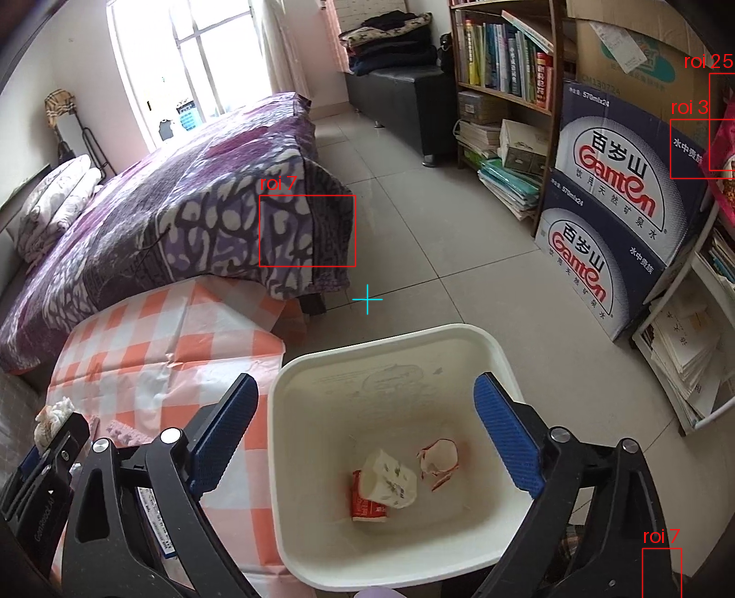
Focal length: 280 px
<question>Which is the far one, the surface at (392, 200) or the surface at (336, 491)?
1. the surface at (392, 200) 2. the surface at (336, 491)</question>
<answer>1</answer>
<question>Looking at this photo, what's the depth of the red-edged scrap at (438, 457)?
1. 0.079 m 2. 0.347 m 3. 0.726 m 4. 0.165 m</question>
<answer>2</answer>
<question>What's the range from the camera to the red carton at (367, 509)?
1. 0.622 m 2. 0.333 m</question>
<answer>2</answer>
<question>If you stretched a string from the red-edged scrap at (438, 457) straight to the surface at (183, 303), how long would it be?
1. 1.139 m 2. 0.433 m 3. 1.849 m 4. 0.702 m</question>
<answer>2</answer>
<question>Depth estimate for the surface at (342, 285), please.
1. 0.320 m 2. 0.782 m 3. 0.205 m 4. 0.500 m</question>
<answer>4</answer>
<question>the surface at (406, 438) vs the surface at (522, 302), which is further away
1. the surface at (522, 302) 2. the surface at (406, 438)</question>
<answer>1</answer>
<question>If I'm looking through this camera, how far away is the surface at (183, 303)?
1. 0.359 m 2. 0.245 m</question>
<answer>1</answer>
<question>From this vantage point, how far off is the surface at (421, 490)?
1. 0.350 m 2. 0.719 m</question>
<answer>1</answer>
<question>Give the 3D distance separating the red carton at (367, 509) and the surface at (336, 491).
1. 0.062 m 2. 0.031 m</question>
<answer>1</answer>
